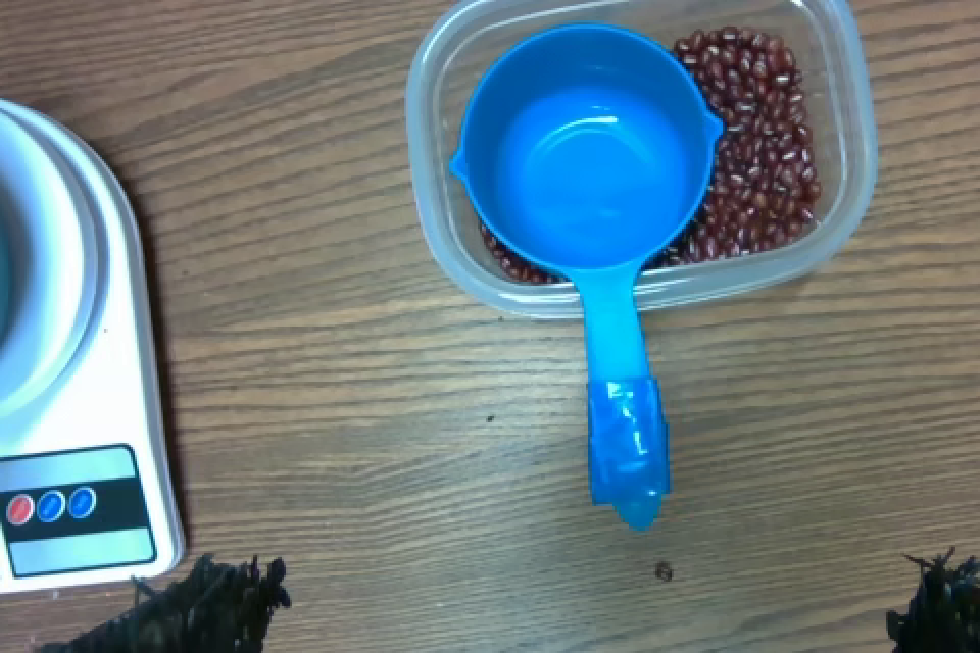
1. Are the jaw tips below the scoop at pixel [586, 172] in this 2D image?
yes
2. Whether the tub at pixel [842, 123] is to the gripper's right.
yes
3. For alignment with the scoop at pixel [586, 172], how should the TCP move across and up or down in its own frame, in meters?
left 0.003 meters / up 0.030 meters
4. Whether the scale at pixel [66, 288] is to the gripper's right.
no
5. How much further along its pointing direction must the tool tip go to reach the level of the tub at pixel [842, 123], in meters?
0.177 meters
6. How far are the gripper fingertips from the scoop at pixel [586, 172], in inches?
8.1 inches
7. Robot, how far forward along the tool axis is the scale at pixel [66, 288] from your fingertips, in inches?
7.3 inches
